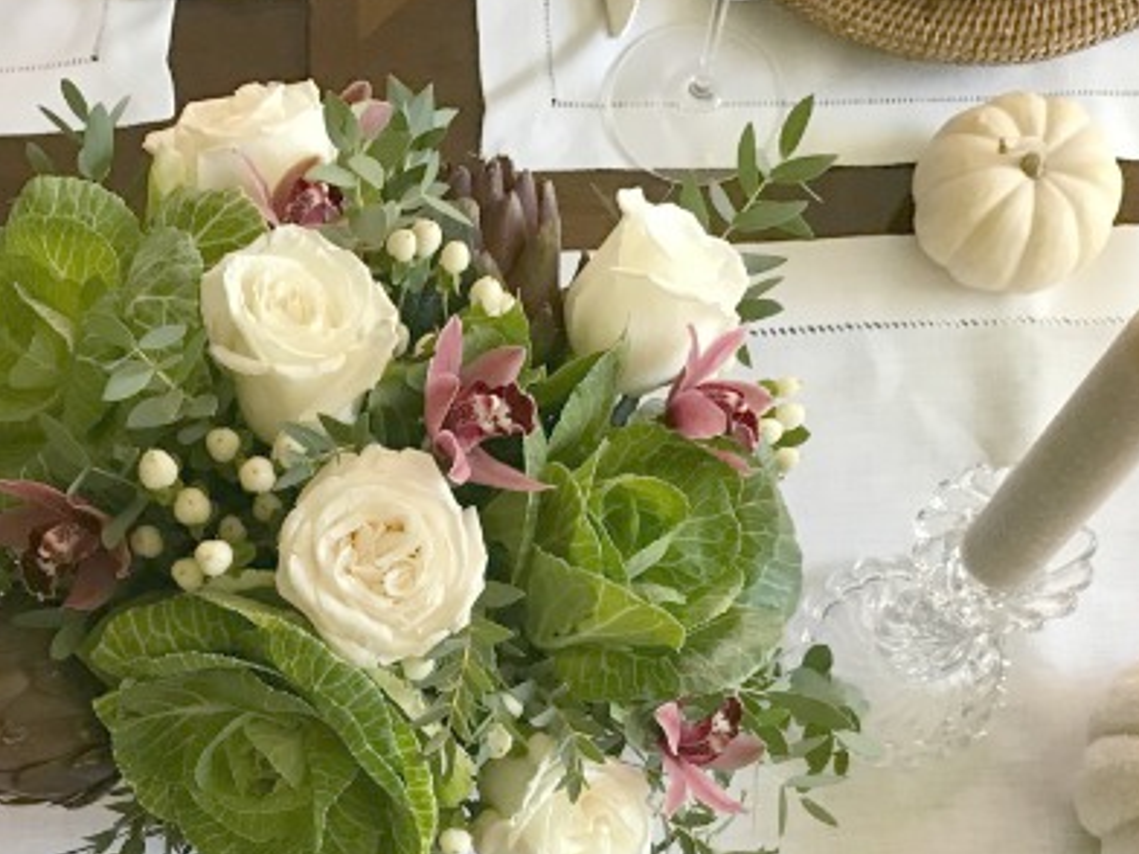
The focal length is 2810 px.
length the crystal candle holder at (937, 625) please
Around 0.14 m.
Does a 0.047 m opening suffice to grasp the crystal candle holder at (937, 625) across its width?
No.
Does the white textured pumpkin at (1015, 193) measure wider than 0.2 m across?
No.
For the crystal candle holder at (937, 625) and the artichoke at (18, 716), which is farther from the camera?
The crystal candle holder.
